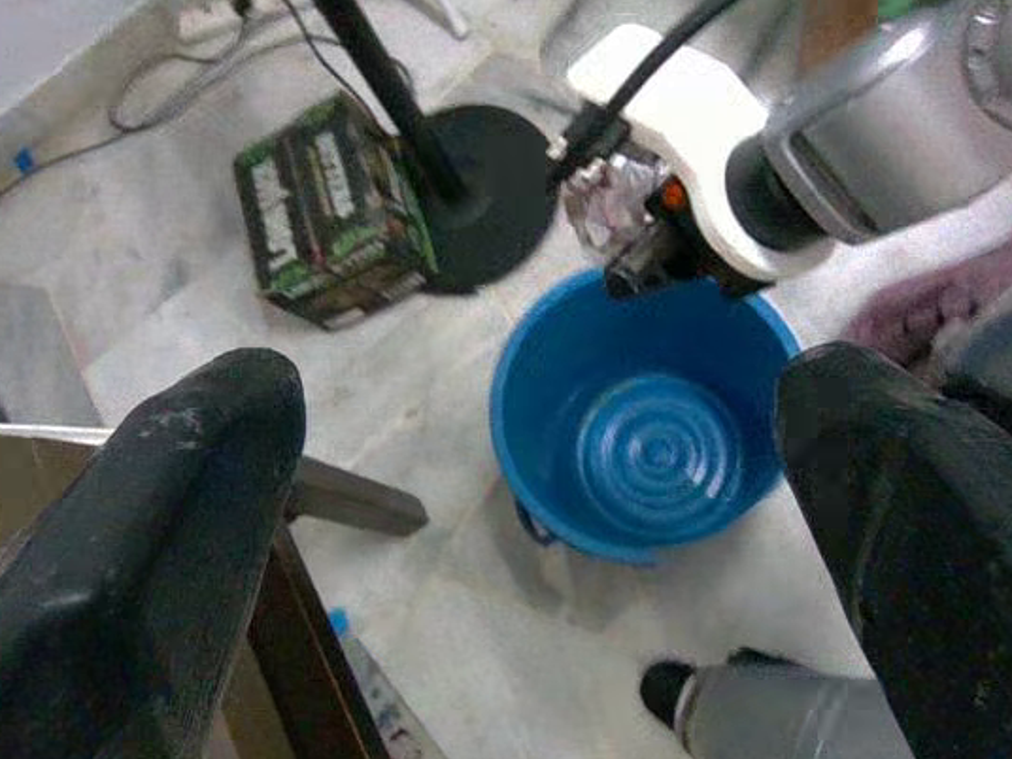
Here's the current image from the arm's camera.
**Question:** What's the distance from my viewpoint to the box seen at (340, 242)? Report lengths in mm.
**Answer:** around 893 millimeters

**Question:** More than 100 millimeters wide: is that true of the box seen at (340, 242)?
**Answer:** yes

**Question:** In this picture, how far from the camera is the blue bucket seen at (629, 404)? Report lengths in mm.
**Answer:** around 875 millimeters

